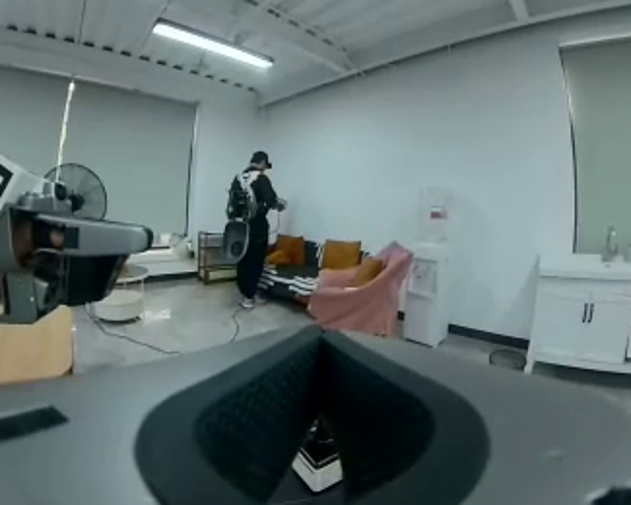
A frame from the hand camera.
Which of these two is further from the camera: point (x=189, y=303), point (x=389, y=8)? Answer in a sentence.
Answer:
Comparing point (x=189, y=303) with point (x=389, y=8), the object at greater depth is point (x=189, y=303).
Which of these two is further from the camera: point (x=329, y=204), point (x=532, y=45)? Answer in a sentence.
Answer:
Comparing point (x=329, y=204) with point (x=532, y=45), the object at greater depth is point (x=329, y=204).
Which of these two is further from the camera: point (x=441, y=61), point (x=241, y=14)? Answer in a sentence.
Answer:
Comparing point (x=441, y=61) with point (x=241, y=14), the object at greater depth is point (x=441, y=61).
i need the depth for point (x=55, y=138)
Answer in a sentence.
Answer:
The depth of point (x=55, y=138) is 281 centimetres.
Distance between point (x=189, y=303) and point (x=55, y=138) please
Answer in a sentence.
Answer:
distance from point (x=189, y=303) to point (x=55, y=138) is roughly 275 centimetres
What is the true 3D distance from point (x=329, y=204) to point (x=241, y=14)? Answer in a sentence.
Answer:
The 3D distance between point (x=329, y=204) and point (x=241, y=14) comes to 235 centimetres.
